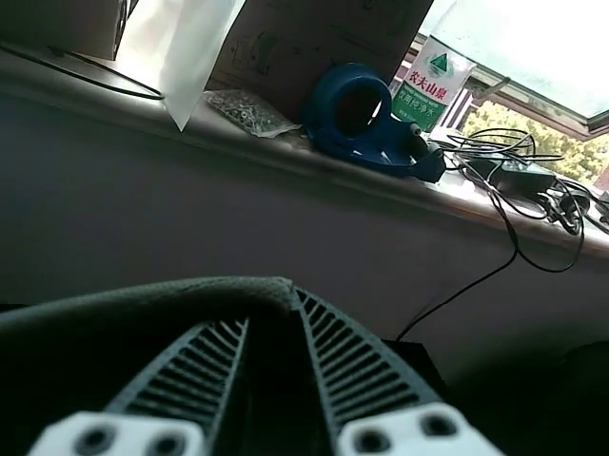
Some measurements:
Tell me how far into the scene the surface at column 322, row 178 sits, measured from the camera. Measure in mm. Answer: 461
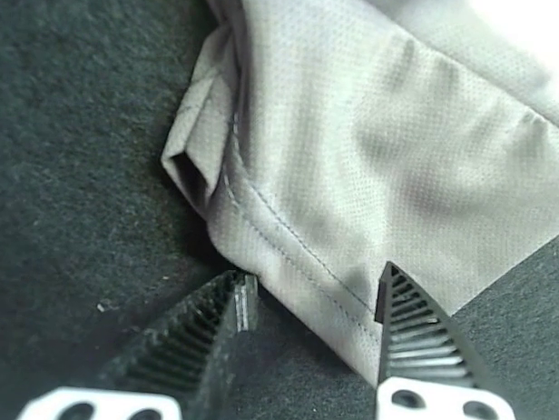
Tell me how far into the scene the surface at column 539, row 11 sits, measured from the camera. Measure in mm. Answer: 139
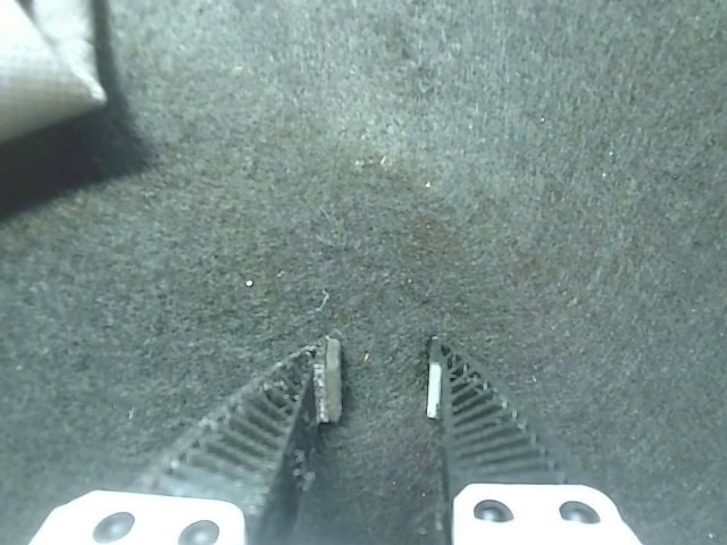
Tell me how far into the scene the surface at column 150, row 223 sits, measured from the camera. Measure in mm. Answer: 135
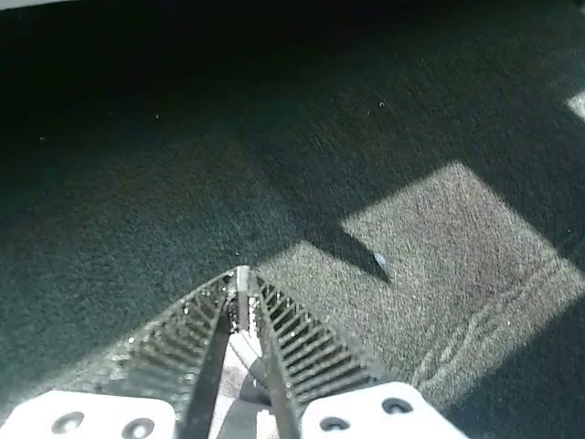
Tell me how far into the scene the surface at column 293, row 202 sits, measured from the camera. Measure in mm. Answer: 239
